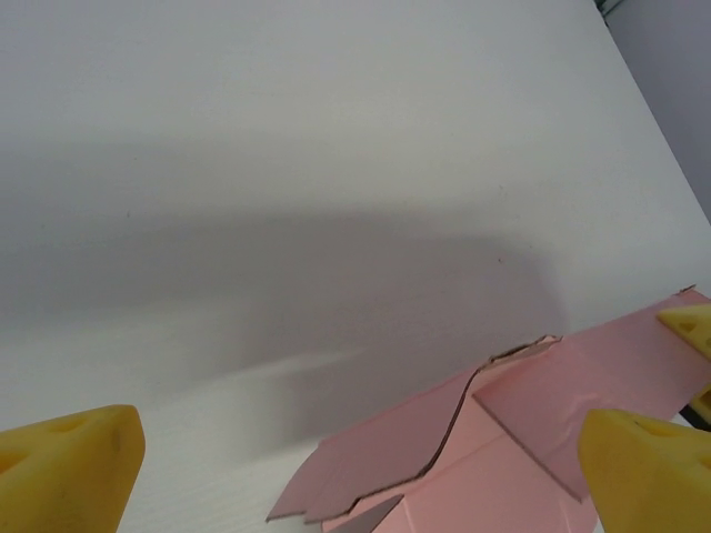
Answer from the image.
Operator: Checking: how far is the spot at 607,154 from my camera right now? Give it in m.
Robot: Maybe 0.491 m.
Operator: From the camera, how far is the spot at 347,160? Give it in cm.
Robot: The camera is 32.7 cm from the spot at 347,160.
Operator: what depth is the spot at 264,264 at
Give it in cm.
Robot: Looks like 27.1 cm.
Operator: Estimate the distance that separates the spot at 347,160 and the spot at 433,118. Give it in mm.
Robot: Estimated: 109 mm.
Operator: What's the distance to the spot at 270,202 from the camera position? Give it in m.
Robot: I'd estimate 0.288 m.
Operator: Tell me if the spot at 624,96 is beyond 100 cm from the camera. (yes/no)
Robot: No.
